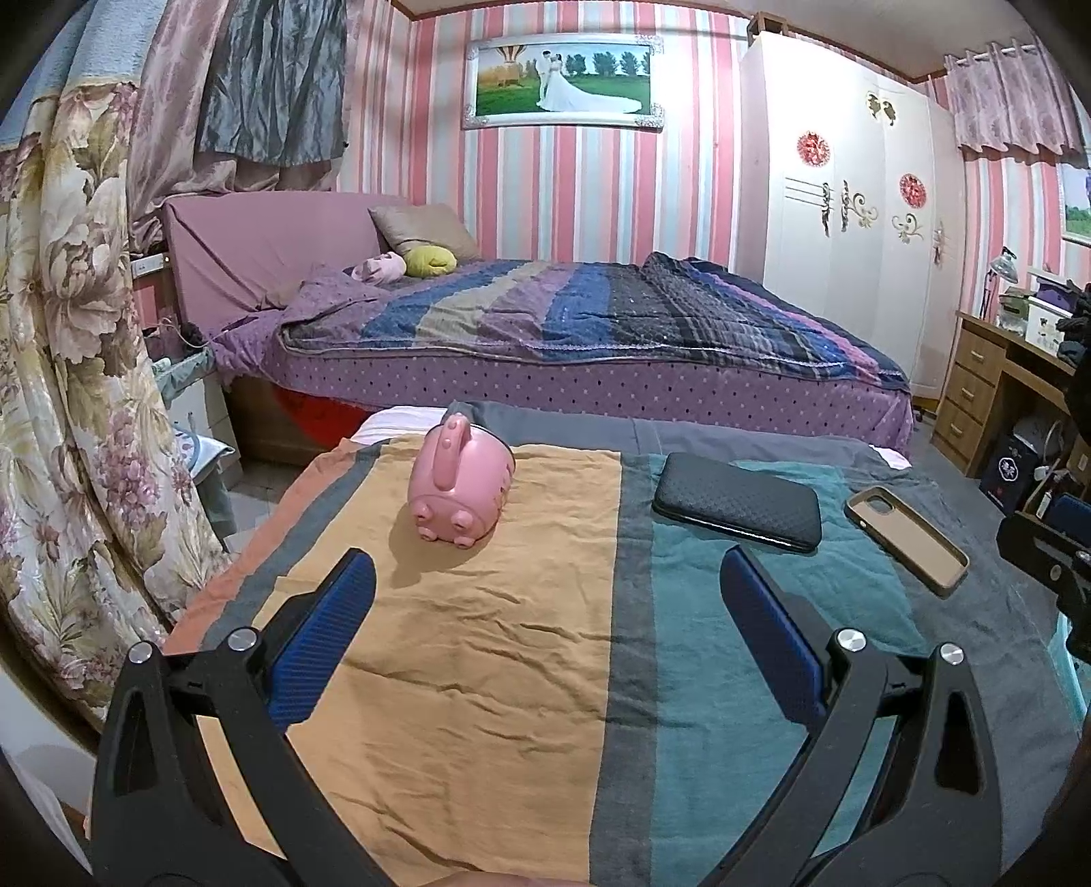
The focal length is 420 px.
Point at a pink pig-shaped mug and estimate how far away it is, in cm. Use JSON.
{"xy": [460, 488], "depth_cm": 28.1}
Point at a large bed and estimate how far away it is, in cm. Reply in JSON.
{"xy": [579, 327], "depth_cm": 92.7}
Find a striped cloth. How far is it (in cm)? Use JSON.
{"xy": [477, 669], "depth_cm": 20.9}
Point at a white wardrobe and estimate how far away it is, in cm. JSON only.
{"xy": [852, 225], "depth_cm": 165.4}
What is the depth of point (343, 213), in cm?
182.4
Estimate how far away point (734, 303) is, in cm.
123.6
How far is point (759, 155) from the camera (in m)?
1.776
